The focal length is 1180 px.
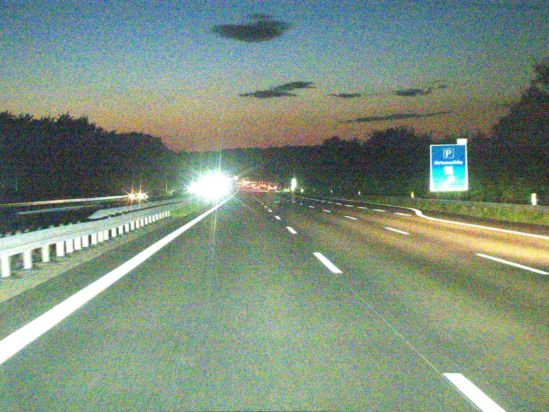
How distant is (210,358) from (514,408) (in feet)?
11.0

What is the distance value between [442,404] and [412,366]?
5.75 ft

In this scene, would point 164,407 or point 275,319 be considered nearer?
point 164,407

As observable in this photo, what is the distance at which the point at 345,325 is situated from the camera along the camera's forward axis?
43.4ft

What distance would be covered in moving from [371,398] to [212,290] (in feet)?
29.1

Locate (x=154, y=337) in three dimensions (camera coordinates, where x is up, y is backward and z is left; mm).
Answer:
(-1333, -11984, 1226)

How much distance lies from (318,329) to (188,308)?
251cm

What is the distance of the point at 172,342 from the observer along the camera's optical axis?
11639mm

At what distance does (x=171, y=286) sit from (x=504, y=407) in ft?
33.5

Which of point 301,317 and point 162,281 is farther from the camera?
point 162,281

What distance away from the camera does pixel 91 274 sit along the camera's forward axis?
66.2ft

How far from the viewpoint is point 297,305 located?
15216mm

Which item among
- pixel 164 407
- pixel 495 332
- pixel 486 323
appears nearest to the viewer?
pixel 164 407

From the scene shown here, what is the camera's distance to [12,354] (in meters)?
10.7

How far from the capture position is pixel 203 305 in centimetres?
1531

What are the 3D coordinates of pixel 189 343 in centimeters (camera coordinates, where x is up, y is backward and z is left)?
(-133, -1144, 83)

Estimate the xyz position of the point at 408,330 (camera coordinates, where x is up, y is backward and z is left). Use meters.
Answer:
(-1.33, -12.69, -1.45)

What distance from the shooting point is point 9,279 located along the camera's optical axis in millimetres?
19164

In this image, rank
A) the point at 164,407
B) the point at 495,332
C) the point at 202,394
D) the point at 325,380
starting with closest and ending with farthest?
the point at 164,407 → the point at 202,394 → the point at 325,380 → the point at 495,332

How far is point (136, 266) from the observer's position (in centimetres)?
2246

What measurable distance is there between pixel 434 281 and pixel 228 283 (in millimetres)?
3409

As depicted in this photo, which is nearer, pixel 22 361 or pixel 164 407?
pixel 164 407

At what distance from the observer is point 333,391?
8852mm
